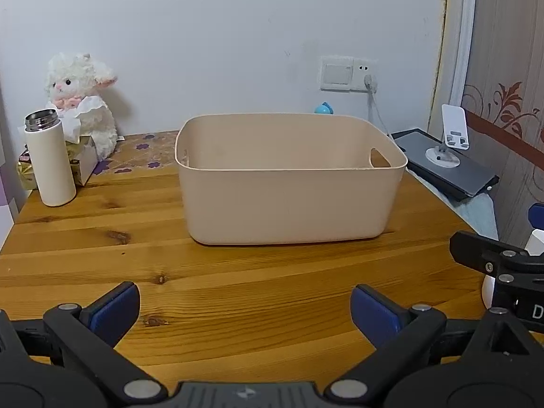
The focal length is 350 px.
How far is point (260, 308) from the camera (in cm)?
37.4
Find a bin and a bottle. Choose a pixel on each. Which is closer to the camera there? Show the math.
Bin: at (284, 196), depth ≈ 41.0 cm
Bottle: at (51, 158), depth ≈ 49.4 cm
Depths: 41.0 < 49.4
Closer: bin
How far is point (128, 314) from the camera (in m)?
0.126
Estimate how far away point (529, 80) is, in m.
0.645
